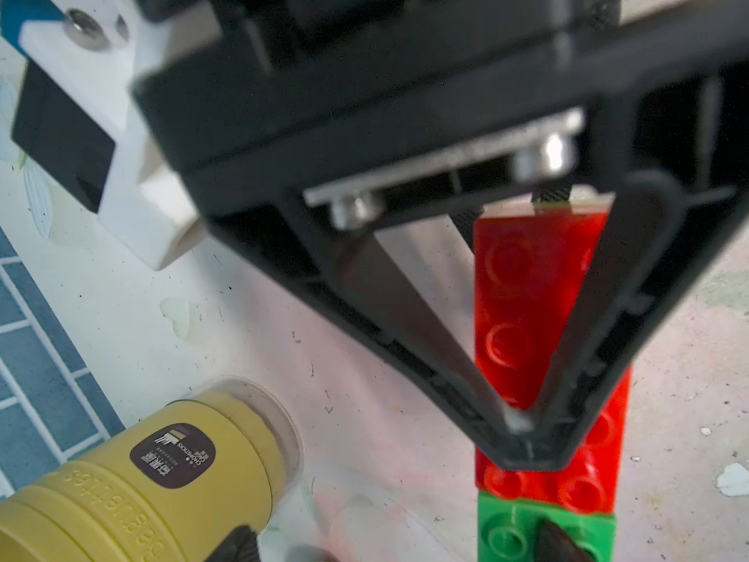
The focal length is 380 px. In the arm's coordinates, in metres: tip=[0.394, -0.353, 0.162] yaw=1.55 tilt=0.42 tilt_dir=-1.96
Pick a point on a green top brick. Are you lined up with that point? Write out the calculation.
Green top brick: pixel (508, 543)
Spot straight below the gripper: (492, 321)
Gap right in the picture: about 0.026 m
Gap up in the picture: about -0.005 m
Picture right, in the arm's axes = (cos(yaw), sin(yaw)) = (cos(1.55), sin(1.55)) = (0.021, 1.000)
Picture up, in the arm's axes = (-sin(yaw), cos(yaw)) = (-1.000, 0.021)
Move = gap right * picture right + gap up * picture up = 0.026 * (0.021, 1.000) + (-0.005) * (-1.000, 0.021) = (0.006, 0.026) m
New position = tip + move = (0.394, -0.353) + (0.006, 0.026) = (0.400, -0.327) m
Length of the move = sqrt(0.006^2 + 0.026^2) = 0.027 m
Lined up (within 0.02 m)? 0.027 >= 0.02, so no
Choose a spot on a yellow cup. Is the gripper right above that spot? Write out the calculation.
Yellow cup: pixel (125, 509)
Spot straight below the gripper: (492, 321)
Gap right in the picture: about -0.145 m
Gap up in the picture: about -0.061 m
Picture right, in the arm's axes = (cos(yaw), sin(yaw)) = (cos(1.55), sin(1.55)) = (0.021, 1.000)
Picture up, in the arm's axes = (-sin(yaw), cos(yaw)) = (-1.000, 0.021)
Move = gap right * picture right + gap up * picture up = -0.145 * (0.021, 1.000) + (-0.061) * (-1.000, 0.021) = (0.058, -0.146) m
New position = tip + move = (0.394, -0.353) + (0.058, -0.146) = (0.452, -0.499) m
Length of the move = sqrt(0.058^2 + (-0.146)^2) = 0.157 m
Lined up (within 0.02 m)? 0.157 >= 0.02, so no
